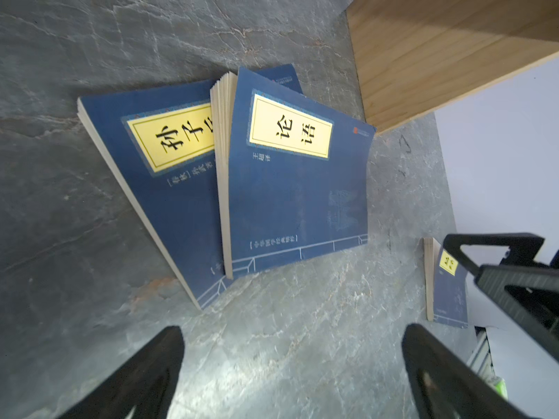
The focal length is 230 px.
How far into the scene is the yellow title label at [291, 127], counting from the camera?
7.4 in from the camera.
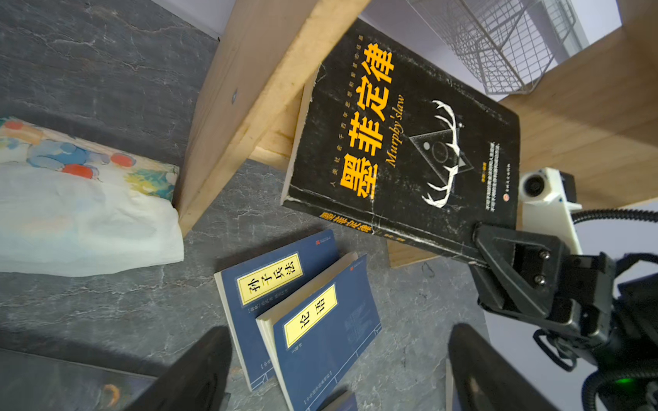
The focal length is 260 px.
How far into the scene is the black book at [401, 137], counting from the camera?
7.7 in from the camera.
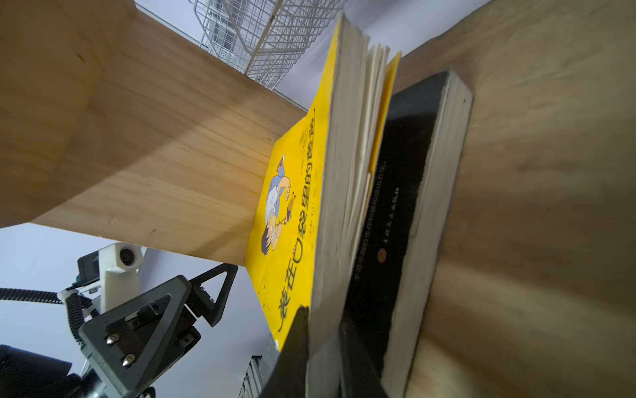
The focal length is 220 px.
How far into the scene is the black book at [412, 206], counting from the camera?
3.8 in from the camera.
